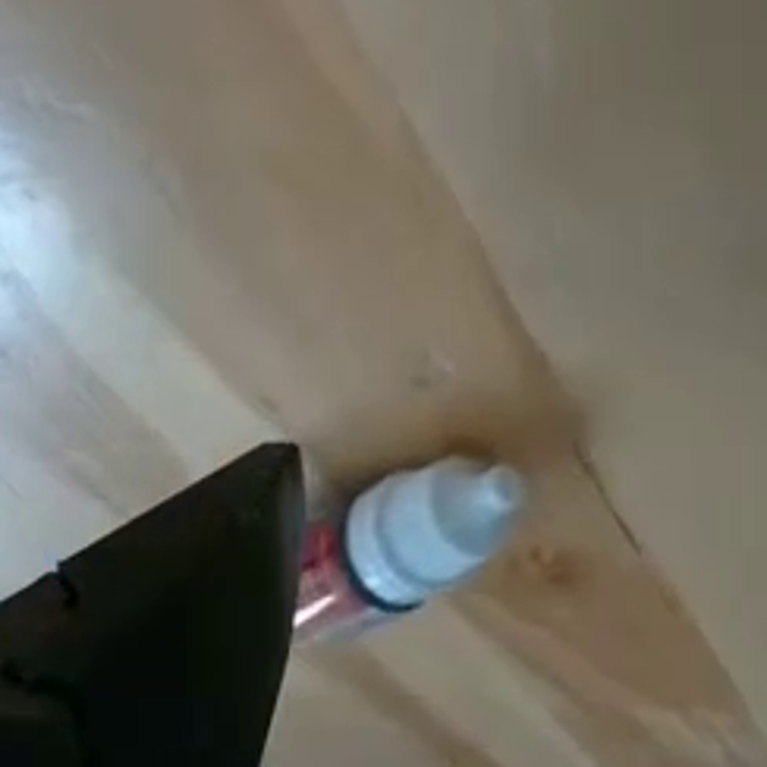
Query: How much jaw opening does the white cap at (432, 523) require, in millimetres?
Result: I'd put it at 16 mm.
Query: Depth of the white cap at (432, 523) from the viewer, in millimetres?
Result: That's 130 mm.
